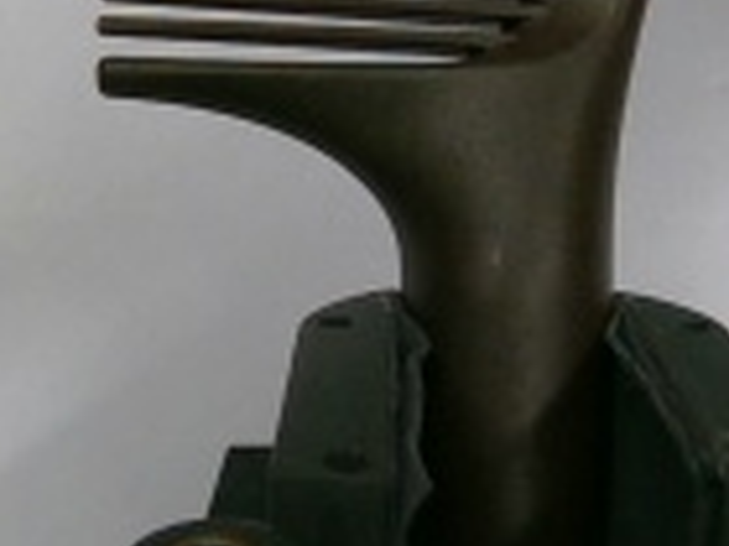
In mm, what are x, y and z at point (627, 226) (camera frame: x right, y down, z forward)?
(43, -7, 184)

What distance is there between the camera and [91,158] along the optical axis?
181 mm

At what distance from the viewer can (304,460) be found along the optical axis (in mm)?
75

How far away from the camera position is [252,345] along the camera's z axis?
17.1 cm

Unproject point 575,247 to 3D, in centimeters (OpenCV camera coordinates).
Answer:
(1.7, -0.2, 9.2)

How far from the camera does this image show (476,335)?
9.2 centimetres

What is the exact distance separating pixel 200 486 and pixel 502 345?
0.081m

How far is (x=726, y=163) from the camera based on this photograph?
0.191 m

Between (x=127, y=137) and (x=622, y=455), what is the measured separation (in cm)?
11.4

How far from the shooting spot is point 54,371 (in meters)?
0.166

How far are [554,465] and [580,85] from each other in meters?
0.031

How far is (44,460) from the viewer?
16.1cm

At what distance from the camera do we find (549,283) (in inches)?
3.61

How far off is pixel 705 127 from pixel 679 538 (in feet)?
0.424

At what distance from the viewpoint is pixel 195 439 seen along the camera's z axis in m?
0.164

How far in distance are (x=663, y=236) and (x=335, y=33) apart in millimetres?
108

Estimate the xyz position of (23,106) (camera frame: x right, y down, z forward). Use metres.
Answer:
(-0.053, -0.025, 0.183)
